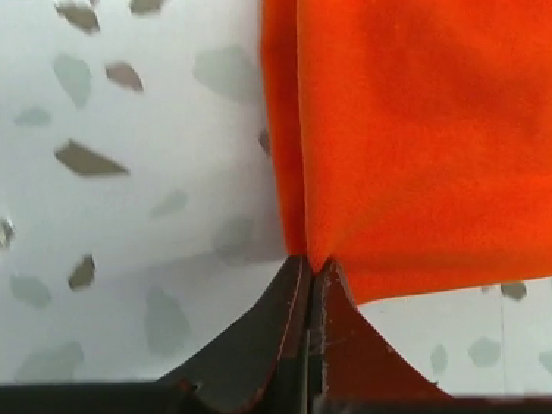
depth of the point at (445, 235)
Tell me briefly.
Estimated at 0.168 m.
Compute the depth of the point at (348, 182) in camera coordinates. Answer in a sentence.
The point at (348, 182) sits about 0.156 m away.
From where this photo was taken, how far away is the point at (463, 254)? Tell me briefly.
Close to 0.171 m.
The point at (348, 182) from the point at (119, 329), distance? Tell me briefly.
Straight line: 0.078 m.
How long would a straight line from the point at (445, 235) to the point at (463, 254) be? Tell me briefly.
Approximately 0.009 m.
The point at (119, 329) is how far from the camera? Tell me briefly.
0.171 m, roughly.
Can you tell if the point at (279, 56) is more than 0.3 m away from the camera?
No
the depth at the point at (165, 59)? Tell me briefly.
Somewhere near 0.155 m.
